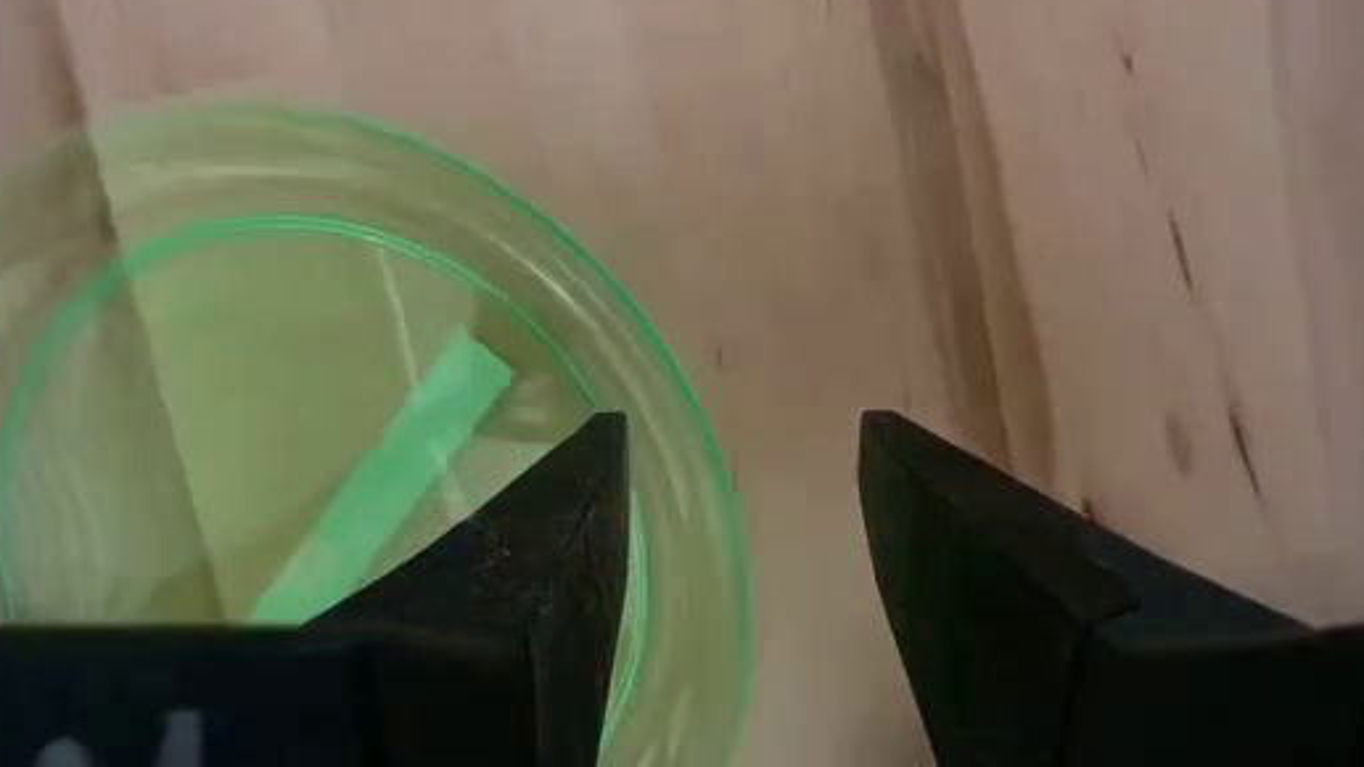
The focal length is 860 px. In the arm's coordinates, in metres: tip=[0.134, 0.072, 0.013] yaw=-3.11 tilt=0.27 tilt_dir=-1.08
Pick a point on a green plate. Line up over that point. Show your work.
Green plate: at (284, 450)
Where the gripper would land: (759, 402)
Error right in the image: about -0.076 m
Error up in the image: about -0.010 m
Image right, in the arm's axes = (cos(yaw), sin(yaw)) = (cos(-3.11), sin(-3.11)) = (-1.000, -0.032)
Image up, in the arm's axes = (-sin(yaw), cos(yaw)) = (0.032, -1.000)
Move = error right * image right + error up * image up = -0.076 * (-1.000, -0.032) + (-0.010) * (0.032, -1.000) = (0.076, 0.012) m
Target = tip + move = (0.134, 0.072) + (0.076, 0.012) = (0.210, 0.084) m
Distance to move = sqrt(0.076^2 + 0.012^2) = 0.077 m
Lined up already (within 0.02 m)? 0.077 >= 0.02, so no
